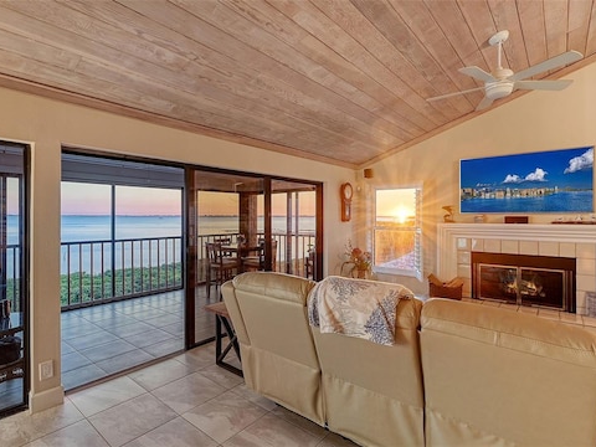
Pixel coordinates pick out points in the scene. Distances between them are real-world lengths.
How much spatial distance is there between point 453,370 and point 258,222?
3.24m

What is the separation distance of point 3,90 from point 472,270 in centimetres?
569

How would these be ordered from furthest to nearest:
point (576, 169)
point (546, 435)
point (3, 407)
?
1. point (576, 169)
2. point (3, 407)
3. point (546, 435)

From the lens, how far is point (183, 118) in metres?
3.17

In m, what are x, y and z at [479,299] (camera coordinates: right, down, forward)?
(2.71, 1.14, 5.06)

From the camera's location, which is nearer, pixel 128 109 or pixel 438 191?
pixel 128 109

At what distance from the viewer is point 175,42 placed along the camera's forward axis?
88.5 inches

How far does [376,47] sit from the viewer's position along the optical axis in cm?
290

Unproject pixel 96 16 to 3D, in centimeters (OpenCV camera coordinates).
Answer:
(-119, -122, 189)

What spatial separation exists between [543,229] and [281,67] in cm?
404

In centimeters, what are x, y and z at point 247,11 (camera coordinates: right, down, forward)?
(-34, -140, 216)

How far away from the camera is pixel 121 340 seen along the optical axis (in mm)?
3686

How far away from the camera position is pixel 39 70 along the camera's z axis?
2141mm

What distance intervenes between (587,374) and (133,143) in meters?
3.28

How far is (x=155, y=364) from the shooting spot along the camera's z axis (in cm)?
319

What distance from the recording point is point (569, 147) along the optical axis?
4.46 metres

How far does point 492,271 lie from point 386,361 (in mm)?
4024

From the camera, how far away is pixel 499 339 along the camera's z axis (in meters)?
1.43

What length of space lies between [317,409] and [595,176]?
4.57 m

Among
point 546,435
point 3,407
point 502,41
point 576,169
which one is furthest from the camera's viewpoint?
point 576,169

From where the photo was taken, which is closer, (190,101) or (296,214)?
(190,101)

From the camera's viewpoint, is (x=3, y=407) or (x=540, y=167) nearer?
(x=3, y=407)

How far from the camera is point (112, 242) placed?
558 centimetres
